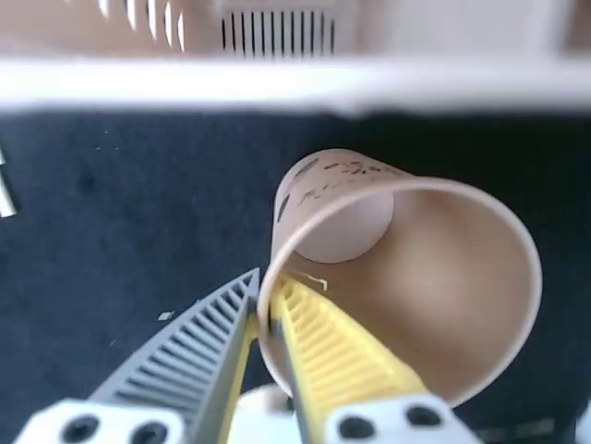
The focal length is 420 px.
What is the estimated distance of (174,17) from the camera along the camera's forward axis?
0.594 feet

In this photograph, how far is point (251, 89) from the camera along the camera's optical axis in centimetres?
18.9

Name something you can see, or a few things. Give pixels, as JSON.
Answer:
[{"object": "held cup", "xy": [416, 277]}]

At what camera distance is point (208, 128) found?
0.194m

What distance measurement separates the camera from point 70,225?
0.204 meters

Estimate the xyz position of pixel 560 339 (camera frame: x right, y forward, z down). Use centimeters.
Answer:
(14.6, 22.3, 6.5)

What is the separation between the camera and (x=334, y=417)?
0.075 meters

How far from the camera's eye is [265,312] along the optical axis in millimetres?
118

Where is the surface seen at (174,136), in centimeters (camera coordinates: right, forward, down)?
(-5.1, 19.4, -3.7)

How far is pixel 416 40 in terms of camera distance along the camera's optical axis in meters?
0.185

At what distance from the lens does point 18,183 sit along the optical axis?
19.9 centimetres

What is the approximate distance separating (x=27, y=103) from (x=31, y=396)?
0.508ft

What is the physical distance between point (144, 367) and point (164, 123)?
13.0cm

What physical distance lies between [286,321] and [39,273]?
0.523ft

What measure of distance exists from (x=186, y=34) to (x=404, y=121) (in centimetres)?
10.5
